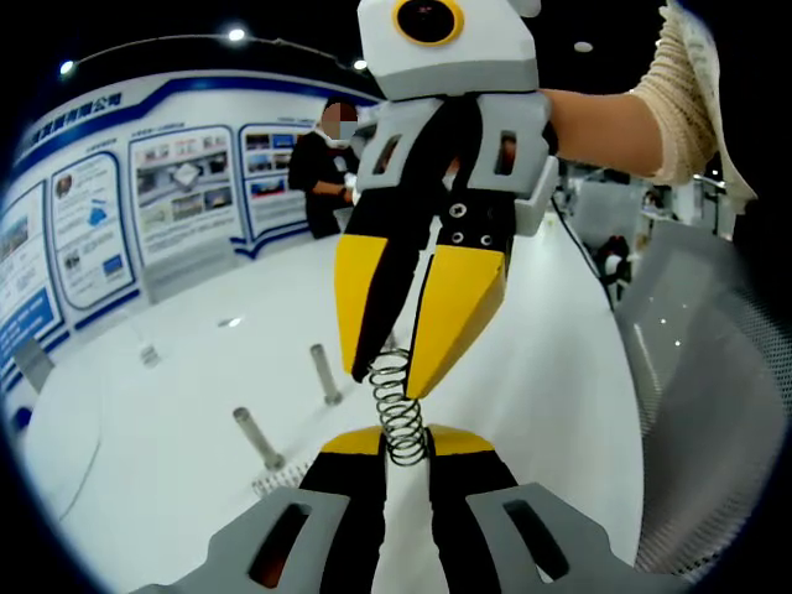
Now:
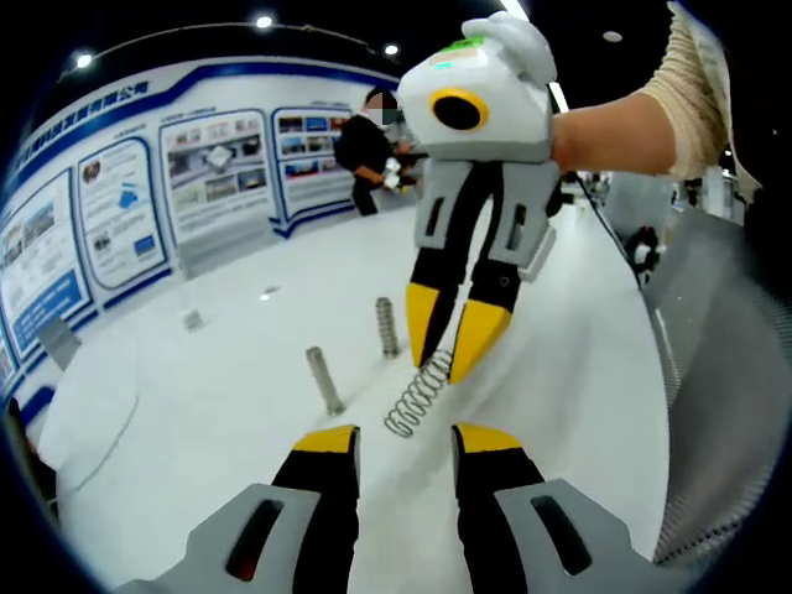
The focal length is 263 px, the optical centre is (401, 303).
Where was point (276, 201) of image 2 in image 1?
[242, 220]
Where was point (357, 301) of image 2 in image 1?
[299, 336]
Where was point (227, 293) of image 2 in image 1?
[184, 324]
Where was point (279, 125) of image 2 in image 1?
[246, 142]
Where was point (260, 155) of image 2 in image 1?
[227, 173]
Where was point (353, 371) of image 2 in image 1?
[294, 420]
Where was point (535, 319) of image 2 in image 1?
[494, 354]
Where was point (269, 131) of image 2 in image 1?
[236, 148]
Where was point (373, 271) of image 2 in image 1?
[326, 300]
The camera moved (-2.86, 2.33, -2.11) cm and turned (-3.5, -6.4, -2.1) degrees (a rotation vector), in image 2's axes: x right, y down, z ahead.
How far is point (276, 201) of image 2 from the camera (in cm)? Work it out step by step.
In image 1: (242, 220)
Lens distortion: too large to triangulate
Depth ≈ 200.2 cm
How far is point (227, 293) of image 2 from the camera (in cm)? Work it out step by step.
In image 1: (184, 324)
Lens distortion: too large to triangulate
Depth ≈ 50.1 cm
